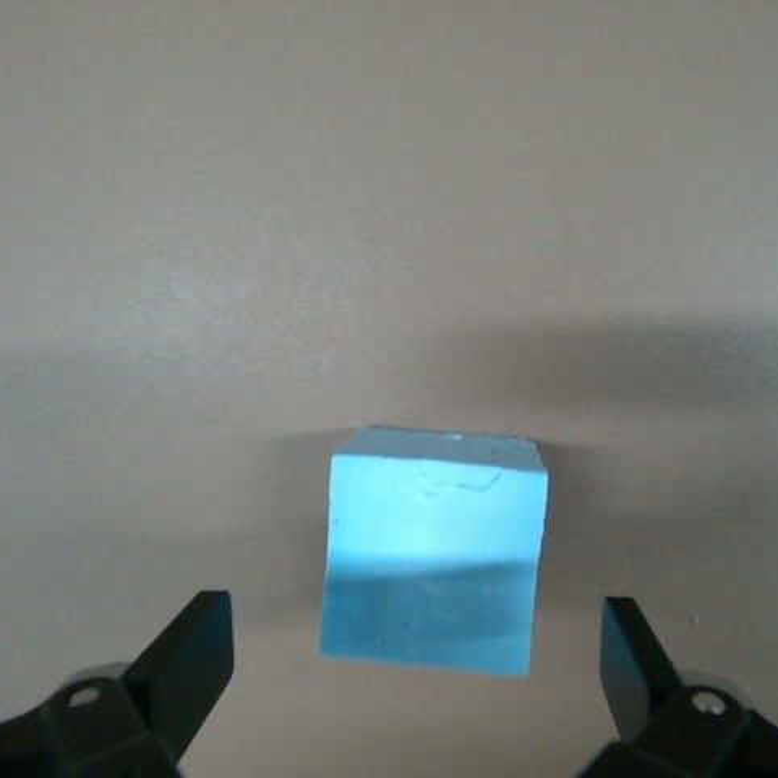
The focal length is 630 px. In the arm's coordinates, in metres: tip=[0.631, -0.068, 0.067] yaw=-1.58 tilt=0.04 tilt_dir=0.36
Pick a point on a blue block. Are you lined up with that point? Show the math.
Blue block: pixel (431, 551)
Spot straight below the gripper: (419, 626)
Error right in the image ≈ 0.004 m
Error up in the image ≈ 0.020 m
Image right, in the arm's axes = (cos(yaw), sin(yaw)) = (cos(-1.58), sin(-1.58)) = (-0.009, -1.000)
Image up, in the arm's axes = (-sin(yaw), cos(yaw)) = (1.000, -0.009)
Move = error right × image right + error up × image up = 0.004 × (-0.009, -1.000) + 0.020 × (1.000, -0.009) = (0.020, -0.004) m
New position = tip + move = (0.631, -0.068) + (0.020, -0.004) = (0.651, -0.072) m
Distance to move = √(0.020² + (-0.004)²) = 0.02040 m
Lined up (within 0.02 m)? 0.02040 ≥ 0.02, so no
